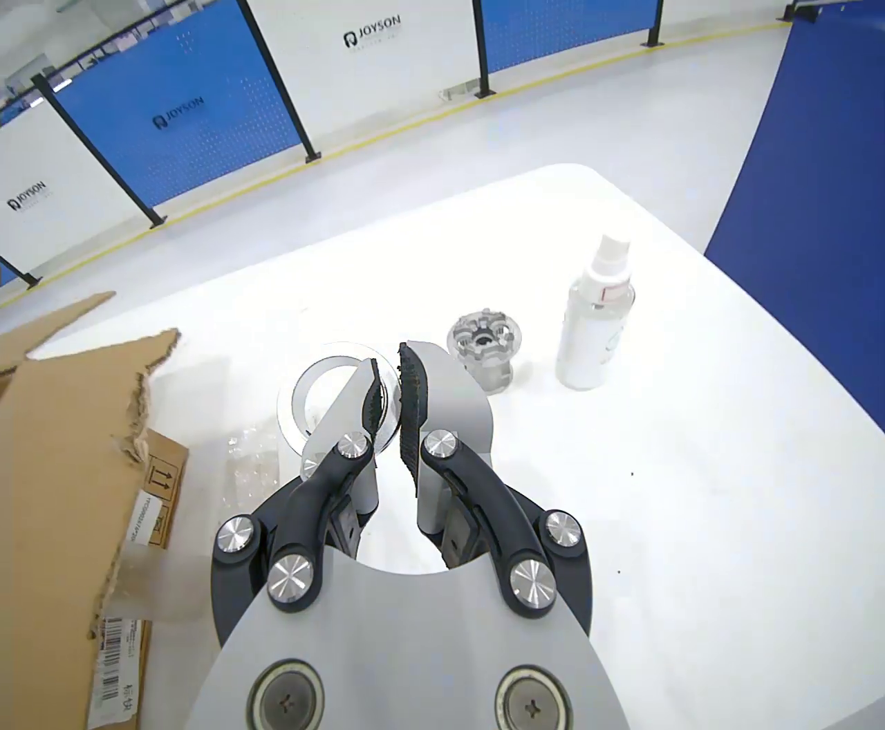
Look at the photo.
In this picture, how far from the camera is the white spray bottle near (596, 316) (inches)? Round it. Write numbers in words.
eight inches

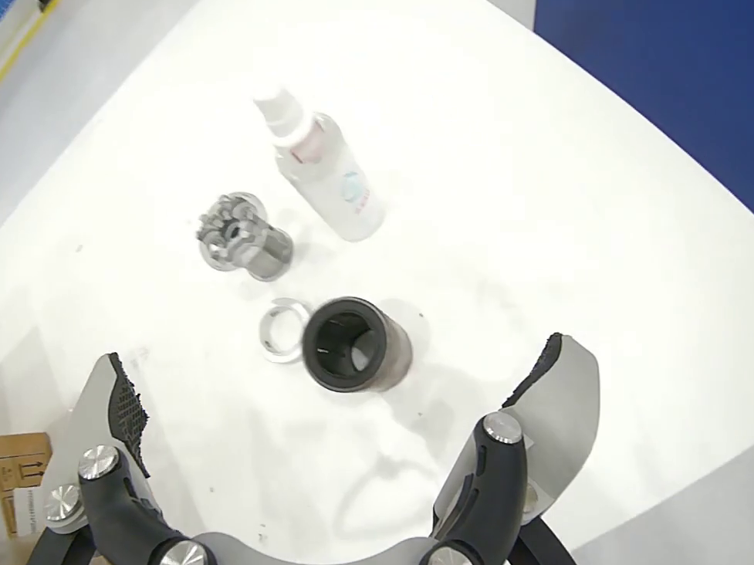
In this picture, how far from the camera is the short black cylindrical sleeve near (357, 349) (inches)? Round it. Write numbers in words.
ten inches

